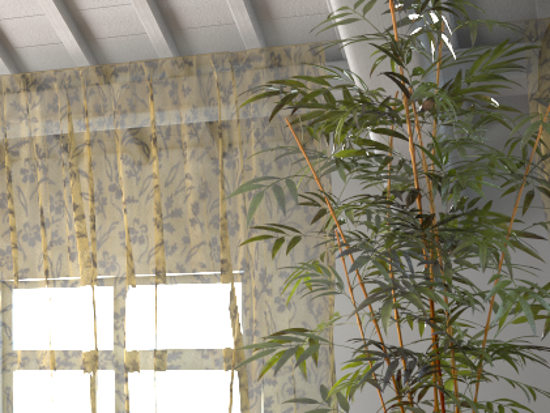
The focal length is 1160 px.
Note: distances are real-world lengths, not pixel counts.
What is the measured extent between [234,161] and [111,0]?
7.38 metres

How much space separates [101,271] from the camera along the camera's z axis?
13.7 meters

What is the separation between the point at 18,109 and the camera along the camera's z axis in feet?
46.3

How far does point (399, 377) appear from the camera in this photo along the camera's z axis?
3630 millimetres

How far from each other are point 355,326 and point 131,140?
26.8ft

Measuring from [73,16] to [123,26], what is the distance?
237 millimetres

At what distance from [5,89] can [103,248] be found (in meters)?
2.34

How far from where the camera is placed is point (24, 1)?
17.4 ft

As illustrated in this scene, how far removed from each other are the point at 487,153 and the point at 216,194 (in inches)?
380

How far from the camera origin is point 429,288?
3.76 m

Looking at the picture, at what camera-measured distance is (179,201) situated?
1339 centimetres

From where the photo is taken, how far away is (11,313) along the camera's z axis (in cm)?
1421

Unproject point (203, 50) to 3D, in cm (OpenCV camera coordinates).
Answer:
(-34, -74, 552)

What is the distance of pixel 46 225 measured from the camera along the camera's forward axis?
14.1m

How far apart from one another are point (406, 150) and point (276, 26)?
85 cm

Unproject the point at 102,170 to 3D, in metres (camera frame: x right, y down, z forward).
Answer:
(-2.10, -0.44, 13.98)

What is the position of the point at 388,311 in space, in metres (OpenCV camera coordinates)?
(0.33, 0.31, 3.46)

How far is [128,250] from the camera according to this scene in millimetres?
19082
